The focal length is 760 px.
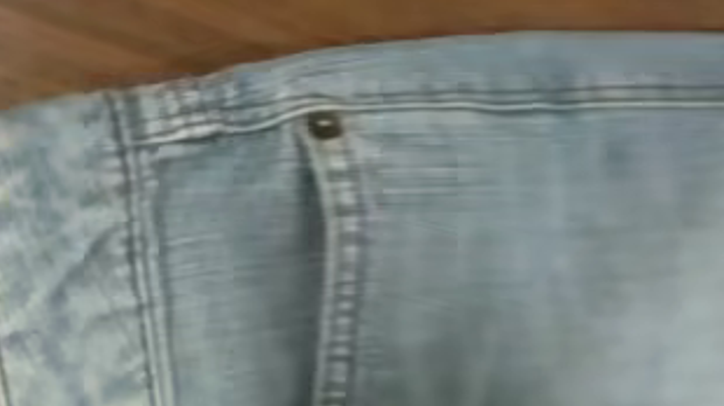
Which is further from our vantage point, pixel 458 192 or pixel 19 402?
pixel 458 192

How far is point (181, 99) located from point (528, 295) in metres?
0.12

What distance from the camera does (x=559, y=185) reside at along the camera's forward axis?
0.24 m

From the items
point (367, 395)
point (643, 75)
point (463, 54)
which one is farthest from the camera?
point (643, 75)

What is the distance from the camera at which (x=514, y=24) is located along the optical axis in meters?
0.24

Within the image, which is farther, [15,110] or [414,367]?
[414,367]

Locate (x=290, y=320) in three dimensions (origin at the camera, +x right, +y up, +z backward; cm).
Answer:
(-1.9, -3.1, -20.0)

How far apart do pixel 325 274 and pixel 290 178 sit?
27 mm

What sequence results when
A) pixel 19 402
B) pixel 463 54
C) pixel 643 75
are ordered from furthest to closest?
1. pixel 643 75
2. pixel 463 54
3. pixel 19 402

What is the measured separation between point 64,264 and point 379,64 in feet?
0.34

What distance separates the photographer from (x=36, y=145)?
179 millimetres

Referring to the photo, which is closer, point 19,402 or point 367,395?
point 19,402

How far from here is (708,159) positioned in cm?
26.2

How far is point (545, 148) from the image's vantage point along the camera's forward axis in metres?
0.24

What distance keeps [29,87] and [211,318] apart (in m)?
0.08

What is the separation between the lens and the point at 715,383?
266 millimetres

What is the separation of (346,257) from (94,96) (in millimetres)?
78

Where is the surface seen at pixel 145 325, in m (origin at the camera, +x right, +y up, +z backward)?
(-0.056, -0.031, -0.189)

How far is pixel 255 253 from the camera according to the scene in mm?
198

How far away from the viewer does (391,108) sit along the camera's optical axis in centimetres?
21.8

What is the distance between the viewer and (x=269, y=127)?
0.661 feet

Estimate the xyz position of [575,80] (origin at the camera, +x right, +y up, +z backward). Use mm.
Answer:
(63, 37, -244)
